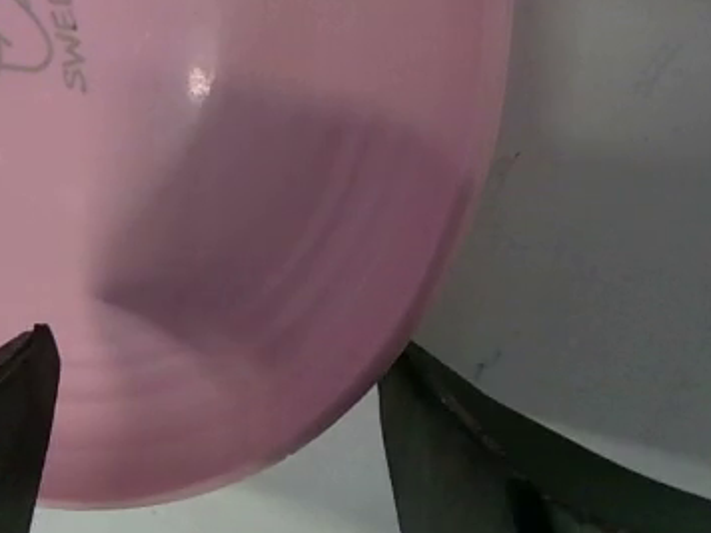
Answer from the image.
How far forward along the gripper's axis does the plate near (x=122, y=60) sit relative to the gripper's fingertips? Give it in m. 0.036 metres.
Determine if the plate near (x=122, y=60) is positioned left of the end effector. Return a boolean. True
